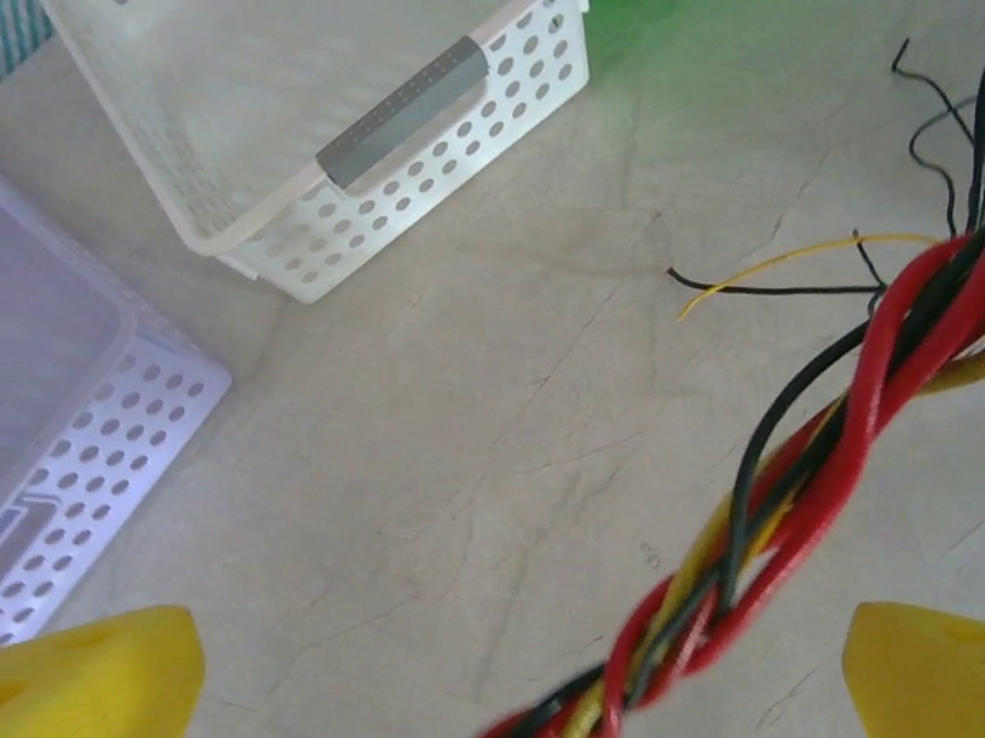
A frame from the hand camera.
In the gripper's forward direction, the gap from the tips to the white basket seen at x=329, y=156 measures 21 centimetres.
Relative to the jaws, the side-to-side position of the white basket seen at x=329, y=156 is 8 centimetres to the left.
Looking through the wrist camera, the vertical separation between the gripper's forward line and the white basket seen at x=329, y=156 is 5 centimetres up.
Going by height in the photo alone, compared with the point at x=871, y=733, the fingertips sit higher.
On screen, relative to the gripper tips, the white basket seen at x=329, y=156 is higher.
